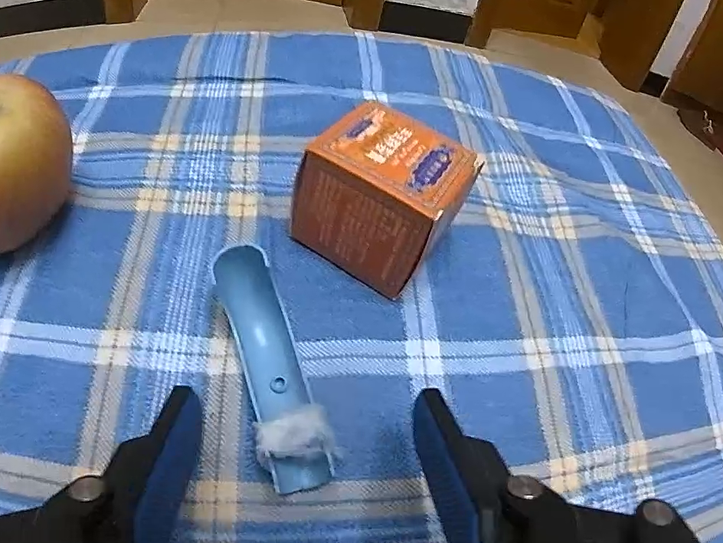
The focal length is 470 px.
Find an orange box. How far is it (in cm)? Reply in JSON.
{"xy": [379, 189], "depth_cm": 13.9}
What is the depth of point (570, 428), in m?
0.14
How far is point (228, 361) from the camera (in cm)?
14.7
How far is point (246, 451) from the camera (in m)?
0.13
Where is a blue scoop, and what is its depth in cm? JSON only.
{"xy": [243, 278], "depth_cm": 14.2}
